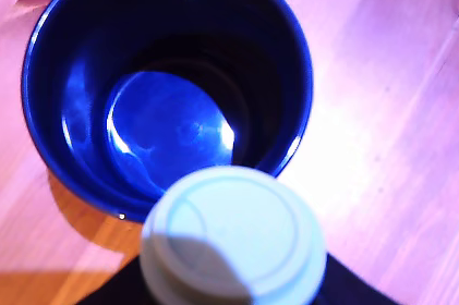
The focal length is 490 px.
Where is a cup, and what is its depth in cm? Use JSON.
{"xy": [64, 99], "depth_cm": 16.0}
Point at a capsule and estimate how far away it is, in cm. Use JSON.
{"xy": [233, 248], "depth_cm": 8.3}
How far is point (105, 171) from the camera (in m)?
0.180
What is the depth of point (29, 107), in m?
0.134
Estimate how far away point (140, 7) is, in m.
0.170
